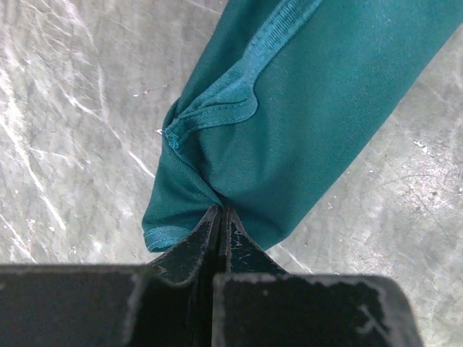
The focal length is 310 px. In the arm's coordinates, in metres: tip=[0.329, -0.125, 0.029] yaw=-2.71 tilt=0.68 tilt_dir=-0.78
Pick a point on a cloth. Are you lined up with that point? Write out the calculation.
Cloth: pixel (310, 65)
Spot straight below the gripper: (235, 199)
Offset right in the image: about 0.036 m
Offset up in the image: about 0.065 m
Image right, in the arm's axes = (cos(yaw), sin(yaw)) = (cos(-2.71), sin(-2.71)) = (-0.908, -0.418)
Image up, in the arm's axes = (-sin(yaw), cos(yaw)) = (0.418, -0.908)
Move = offset right * image right + offset up * image up = 0.036 * (-0.908, -0.418) + 0.065 * (0.418, -0.908) = (-0.006, -0.074) m
Goal = tip + move = (0.329, -0.125) + (-0.006, -0.074) = (0.323, -0.199) m
Length of the move = sqrt((-0.006)^2 + (-0.074)^2) = 0.074 m
Lined up (within 0.02 m)? 0.074 >= 0.02, so no
